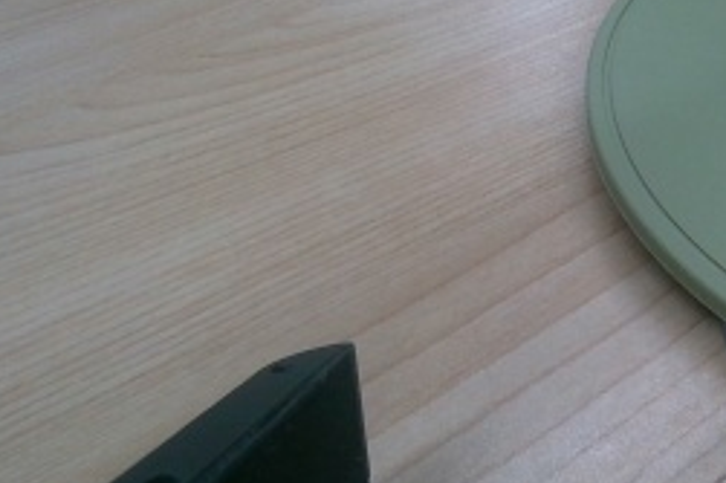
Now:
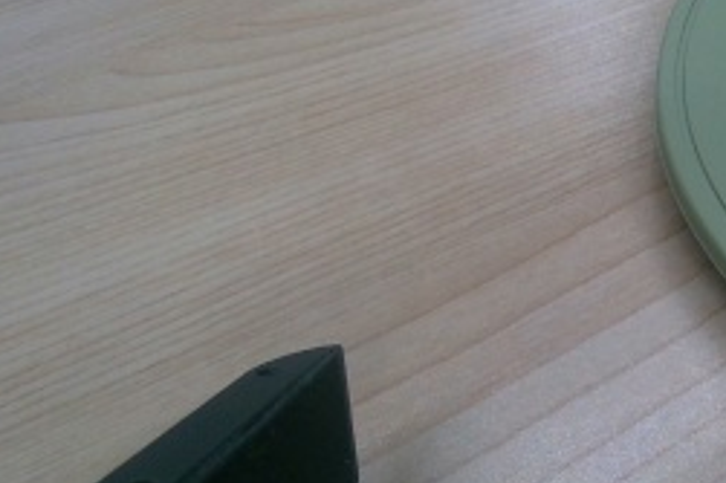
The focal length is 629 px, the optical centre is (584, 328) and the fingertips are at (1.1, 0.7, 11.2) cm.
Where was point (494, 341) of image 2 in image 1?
[458, 336]
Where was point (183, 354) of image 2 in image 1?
[164, 365]
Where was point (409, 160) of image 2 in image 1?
[370, 175]
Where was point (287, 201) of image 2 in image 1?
[256, 218]
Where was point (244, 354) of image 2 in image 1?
[223, 362]
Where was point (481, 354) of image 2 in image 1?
[447, 348]
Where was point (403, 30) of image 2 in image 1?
[358, 55]
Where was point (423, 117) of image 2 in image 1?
[381, 134]
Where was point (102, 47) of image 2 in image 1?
[65, 83]
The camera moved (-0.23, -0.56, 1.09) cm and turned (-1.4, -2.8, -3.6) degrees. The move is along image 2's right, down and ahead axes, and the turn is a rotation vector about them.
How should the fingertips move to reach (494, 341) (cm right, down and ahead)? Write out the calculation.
Same point in image 1: (458, 336)
Lens distortion: small
Without the rotation = (458, 336) rotated by (1.4, 2.8, 3.6) degrees = (490, 314)
Disparity in y = 314 - 341 = -27 px
Pixels from centre = 314 - 328 = -14 px
Depth = (focal length · move down - pixels from centre · move ahead) / disparity = (629 · (-0.56) - (-14) · 1.09) / (-27) = (-352.24 - (-15.26)) / (-27) = -336.98 / (-27) = 12.5 cm
Right of the camera = (x - centre x) · depth / focal length = (494 - 584) · 12.5 / 629 = -1.8 cm
Down from the camera = (y - centre y) · depth / focal length = (341 - 328) · 12.5 / 629 = 0.3 cm
Offset = (right, down, depth) - fingertips = (-1.8, 0.3, 12.5) - (1.1, 0.7, 11.2) = (-2.9, -0.4, 1.3) cm
Would closing now pinch that exact spot? maybe
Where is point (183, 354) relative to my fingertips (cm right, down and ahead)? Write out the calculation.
Same point in image 1: (164, 365)
Lens distortion: small
Without the rotation = (164, 365) rotated by (1.4, 2.8, 3.6) degrees = (206, 324)
Disparity in y = 324 - 354 = -30 px
Pixels from centre = 324 - 328 = -4 px
Depth = (focal length · move down - pixels from centre · move ahead) / disparity = (629 · (-0.56) - (-4) · 1.09) / (-30) = (-352.24 - (-4.36)) / (-30) = -347.88 / (-30) = 11.6 cm
Right of the camera = (x - centre x) · depth / focal length = (183 - 584) · 11.6 / 629 = -7.4 cm
Down from the camera = (y - centre y) · depth / focal length = (354 - 328) · 11.6 / 629 = 0.5 cm
Offset = (right, down, depth) - fingertips = (-7.4, 0.5, 11.6) - (1.1, 0.7, 11.2) = (-8.5, -0.2, 0.4) cm
Would closing now pinch that exact spot? no
